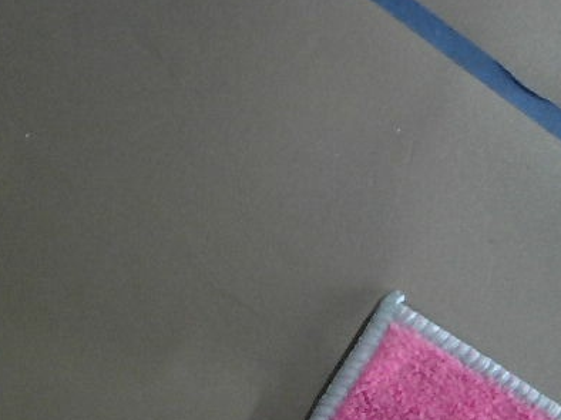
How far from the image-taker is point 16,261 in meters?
0.20

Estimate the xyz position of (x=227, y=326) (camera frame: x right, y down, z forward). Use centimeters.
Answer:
(-1.7, 3.7, 21.0)

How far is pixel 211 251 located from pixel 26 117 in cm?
7.0

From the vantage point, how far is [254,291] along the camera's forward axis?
0.21m

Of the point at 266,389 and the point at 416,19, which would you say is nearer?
the point at 266,389

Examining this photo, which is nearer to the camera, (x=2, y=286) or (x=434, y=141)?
(x=2, y=286)

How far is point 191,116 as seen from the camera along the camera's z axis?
0.708ft

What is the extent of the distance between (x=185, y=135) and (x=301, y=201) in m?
0.04

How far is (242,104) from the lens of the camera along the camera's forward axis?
0.22 m

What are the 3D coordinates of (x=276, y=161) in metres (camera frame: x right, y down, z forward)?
(-0.001, -0.016, 0.218)

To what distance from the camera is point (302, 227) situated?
0.711ft

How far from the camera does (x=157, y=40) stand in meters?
0.22

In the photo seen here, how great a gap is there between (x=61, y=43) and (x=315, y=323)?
0.12 metres

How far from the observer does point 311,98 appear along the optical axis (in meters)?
0.22

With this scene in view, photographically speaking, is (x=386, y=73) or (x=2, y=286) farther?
(x=386, y=73)

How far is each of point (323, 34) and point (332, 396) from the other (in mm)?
120

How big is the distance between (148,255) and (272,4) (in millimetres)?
93

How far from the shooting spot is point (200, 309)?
210 mm

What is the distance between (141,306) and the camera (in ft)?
0.68

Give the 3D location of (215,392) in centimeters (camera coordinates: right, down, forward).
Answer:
(-2.0, 5.6, 20.8)

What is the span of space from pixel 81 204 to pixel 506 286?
0.14 metres
